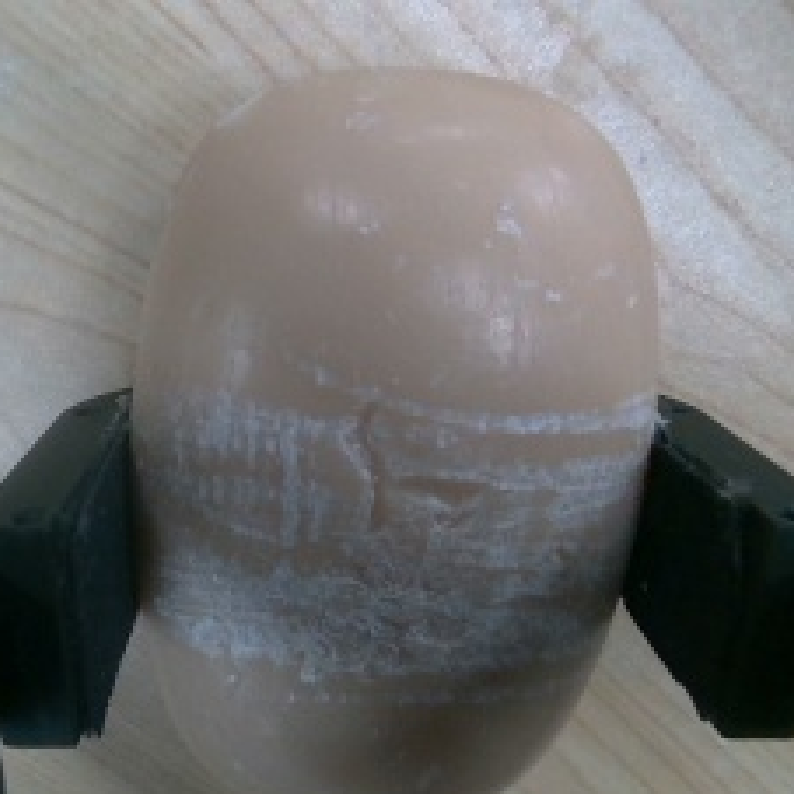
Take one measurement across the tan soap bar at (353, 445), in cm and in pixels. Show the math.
Physical size ≈ 5.3 cm
Edges: (134, 445), (648, 445)
Size in pixels = 648 - 134 = 514 px
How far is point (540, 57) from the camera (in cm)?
8.8
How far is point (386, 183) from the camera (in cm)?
6.6
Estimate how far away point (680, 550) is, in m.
0.078
